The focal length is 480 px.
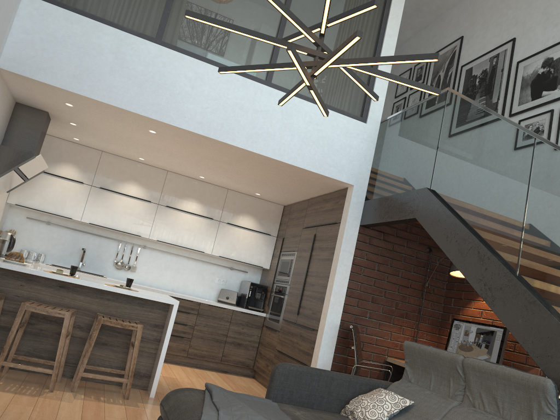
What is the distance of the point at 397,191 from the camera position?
184 inches

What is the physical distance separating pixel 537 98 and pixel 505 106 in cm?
44

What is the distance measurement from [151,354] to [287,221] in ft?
9.40

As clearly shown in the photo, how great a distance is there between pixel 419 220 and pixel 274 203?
315 cm

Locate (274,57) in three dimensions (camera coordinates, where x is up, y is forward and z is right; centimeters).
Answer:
(156, 496, -5)

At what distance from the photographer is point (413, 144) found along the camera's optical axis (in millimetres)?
4639

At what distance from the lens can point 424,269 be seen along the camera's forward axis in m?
5.32

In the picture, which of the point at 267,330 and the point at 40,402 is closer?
the point at 40,402

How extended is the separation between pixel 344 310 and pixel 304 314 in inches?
23.7

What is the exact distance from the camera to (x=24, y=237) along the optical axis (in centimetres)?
614

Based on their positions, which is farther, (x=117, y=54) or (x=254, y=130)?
(x=254, y=130)

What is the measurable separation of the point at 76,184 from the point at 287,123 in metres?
2.95

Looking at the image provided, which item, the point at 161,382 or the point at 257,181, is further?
the point at 257,181

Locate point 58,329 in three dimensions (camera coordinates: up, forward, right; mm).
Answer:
(-1040, 4222, -1931)

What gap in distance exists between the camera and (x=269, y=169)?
528cm

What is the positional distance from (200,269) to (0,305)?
3092 mm

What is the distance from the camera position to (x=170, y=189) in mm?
6515

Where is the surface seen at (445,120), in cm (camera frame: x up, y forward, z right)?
(79, 425, 145)

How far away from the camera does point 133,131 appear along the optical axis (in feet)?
16.5

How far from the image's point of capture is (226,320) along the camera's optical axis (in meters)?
6.34

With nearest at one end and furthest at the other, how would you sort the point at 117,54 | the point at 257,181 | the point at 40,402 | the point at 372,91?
the point at 372,91
the point at 40,402
the point at 117,54
the point at 257,181

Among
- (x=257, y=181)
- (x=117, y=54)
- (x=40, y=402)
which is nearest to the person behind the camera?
(x=40, y=402)

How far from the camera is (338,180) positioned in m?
5.06
